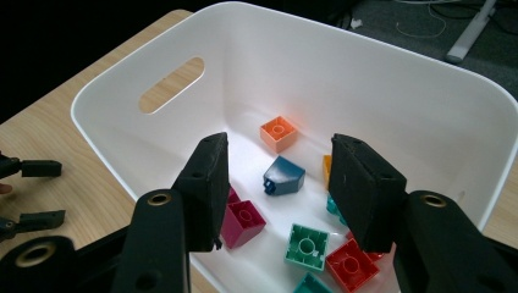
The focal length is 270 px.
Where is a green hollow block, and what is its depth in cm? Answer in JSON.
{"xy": [307, 247], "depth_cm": 23.9}
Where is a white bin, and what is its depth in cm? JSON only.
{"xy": [292, 68], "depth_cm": 26.2}
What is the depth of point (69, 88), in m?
0.471
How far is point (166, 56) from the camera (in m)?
0.250
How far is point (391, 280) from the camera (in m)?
0.227
